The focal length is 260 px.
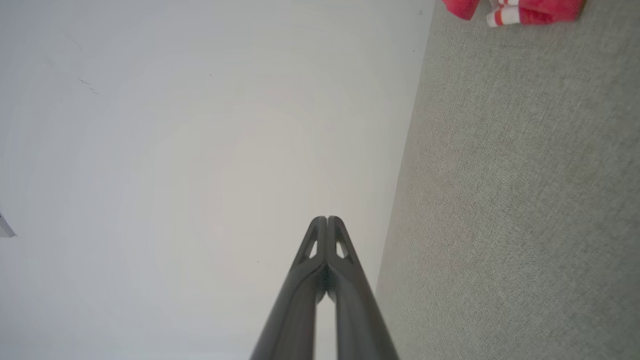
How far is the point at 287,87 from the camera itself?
486 mm

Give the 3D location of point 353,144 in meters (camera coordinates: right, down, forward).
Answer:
(0.069, -0.073, 0.539)

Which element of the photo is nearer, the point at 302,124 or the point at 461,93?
the point at 461,93

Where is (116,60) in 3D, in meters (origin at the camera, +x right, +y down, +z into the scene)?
(-0.340, -0.199, 0.429)

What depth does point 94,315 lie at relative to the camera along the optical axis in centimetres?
66.9

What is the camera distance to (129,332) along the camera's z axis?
703 mm

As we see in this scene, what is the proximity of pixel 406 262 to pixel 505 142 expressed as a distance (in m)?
0.23

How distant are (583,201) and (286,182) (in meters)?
0.48

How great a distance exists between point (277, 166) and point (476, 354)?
43.7 centimetres

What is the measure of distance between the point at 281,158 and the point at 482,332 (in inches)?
16.91

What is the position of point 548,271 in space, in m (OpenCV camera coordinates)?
(0.125, 0.050, 0.138)

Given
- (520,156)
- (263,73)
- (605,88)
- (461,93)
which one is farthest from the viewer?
(263,73)

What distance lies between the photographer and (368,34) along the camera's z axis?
462mm

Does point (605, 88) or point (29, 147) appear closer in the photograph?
point (605, 88)

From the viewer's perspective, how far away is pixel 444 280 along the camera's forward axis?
25.0 centimetres

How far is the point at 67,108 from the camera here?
45.6 centimetres

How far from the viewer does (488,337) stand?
0.19 m

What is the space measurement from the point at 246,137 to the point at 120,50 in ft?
0.80

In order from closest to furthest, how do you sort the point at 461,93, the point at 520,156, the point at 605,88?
the point at 605,88 < the point at 520,156 < the point at 461,93

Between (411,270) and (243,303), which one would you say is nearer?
(411,270)

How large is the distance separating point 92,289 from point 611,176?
35.68 inches

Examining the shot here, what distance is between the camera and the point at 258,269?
2.114 feet

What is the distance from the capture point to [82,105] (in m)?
0.45
